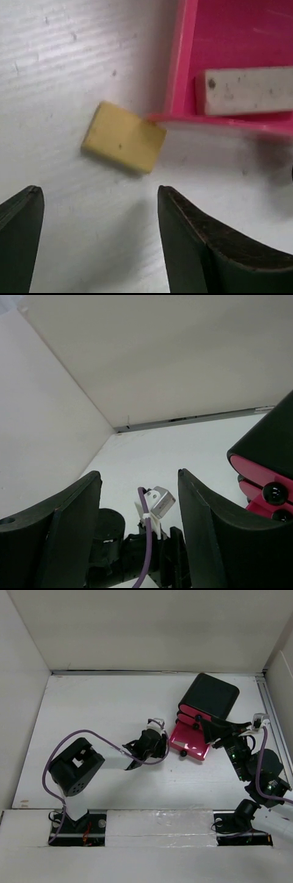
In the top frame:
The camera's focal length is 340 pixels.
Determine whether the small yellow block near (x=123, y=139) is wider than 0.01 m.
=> yes
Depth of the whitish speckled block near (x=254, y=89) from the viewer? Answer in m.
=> 0.154 m
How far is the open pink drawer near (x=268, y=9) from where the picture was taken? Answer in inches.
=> 6.8 in
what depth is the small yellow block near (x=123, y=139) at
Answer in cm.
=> 14.8 cm
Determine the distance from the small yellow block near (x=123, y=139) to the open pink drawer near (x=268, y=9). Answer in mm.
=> 104 mm
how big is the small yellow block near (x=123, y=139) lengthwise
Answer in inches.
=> 1.3 in
